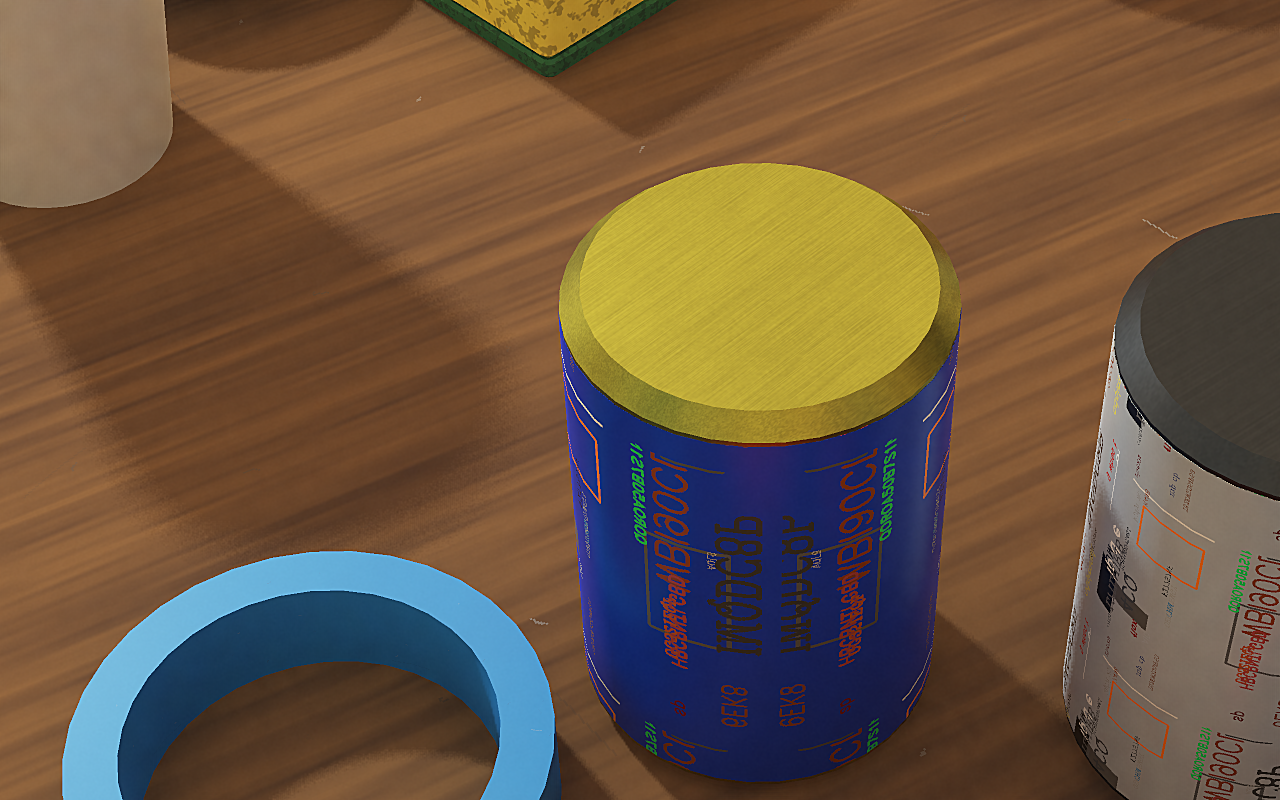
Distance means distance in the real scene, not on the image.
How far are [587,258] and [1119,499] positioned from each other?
0.107m

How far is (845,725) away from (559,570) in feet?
0.279

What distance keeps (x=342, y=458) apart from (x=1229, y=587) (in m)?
0.222

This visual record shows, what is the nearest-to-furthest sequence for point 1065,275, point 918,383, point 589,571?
point 918,383
point 589,571
point 1065,275

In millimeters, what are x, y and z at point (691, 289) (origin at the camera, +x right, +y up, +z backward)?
(9, 20, -445)

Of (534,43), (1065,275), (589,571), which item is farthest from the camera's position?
(534,43)

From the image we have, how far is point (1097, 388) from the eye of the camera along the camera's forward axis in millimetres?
577

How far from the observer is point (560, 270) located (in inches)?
24.07

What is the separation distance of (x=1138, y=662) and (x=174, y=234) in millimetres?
284

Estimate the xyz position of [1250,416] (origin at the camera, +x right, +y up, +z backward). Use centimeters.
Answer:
(10.5, -0.3, -41.9)

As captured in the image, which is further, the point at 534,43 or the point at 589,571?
the point at 534,43

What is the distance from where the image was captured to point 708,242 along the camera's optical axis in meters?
0.454

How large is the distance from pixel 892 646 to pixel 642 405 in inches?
3.38

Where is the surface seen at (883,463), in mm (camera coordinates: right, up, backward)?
(44, -11, -437)

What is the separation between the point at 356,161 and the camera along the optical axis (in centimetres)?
64.3

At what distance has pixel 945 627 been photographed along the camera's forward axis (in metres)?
0.529

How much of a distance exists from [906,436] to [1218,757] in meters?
0.092

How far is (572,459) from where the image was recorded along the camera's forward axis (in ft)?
1.537

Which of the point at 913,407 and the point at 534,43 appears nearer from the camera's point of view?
the point at 913,407

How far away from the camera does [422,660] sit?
20.44 inches

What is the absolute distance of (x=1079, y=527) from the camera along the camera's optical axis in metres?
0.547

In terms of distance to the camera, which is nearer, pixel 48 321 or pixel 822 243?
pixel 822 243

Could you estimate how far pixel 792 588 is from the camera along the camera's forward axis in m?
0.452
